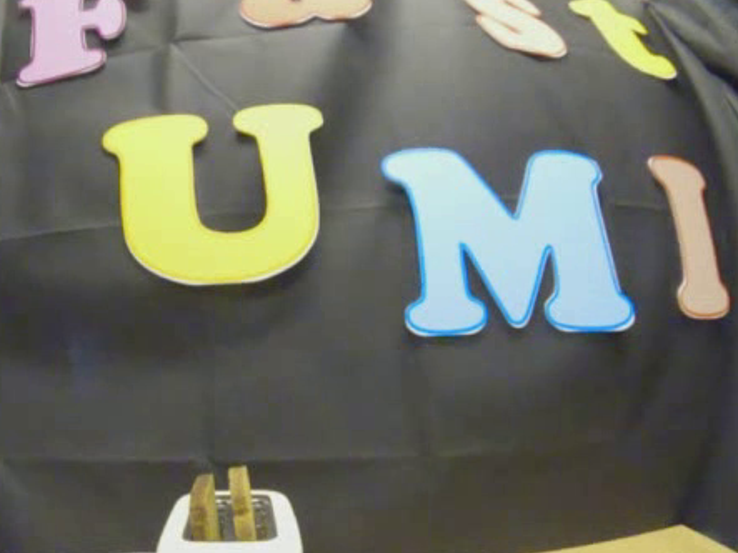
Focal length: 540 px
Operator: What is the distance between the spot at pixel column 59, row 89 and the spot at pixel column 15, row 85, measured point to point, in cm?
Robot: 9.8 cm
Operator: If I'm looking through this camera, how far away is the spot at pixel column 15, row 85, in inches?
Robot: 31.6 in
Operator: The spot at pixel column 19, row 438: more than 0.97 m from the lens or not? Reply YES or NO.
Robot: NO
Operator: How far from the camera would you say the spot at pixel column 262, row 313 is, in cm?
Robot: 76.7 cm
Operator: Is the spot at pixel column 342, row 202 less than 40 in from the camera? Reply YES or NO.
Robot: YES
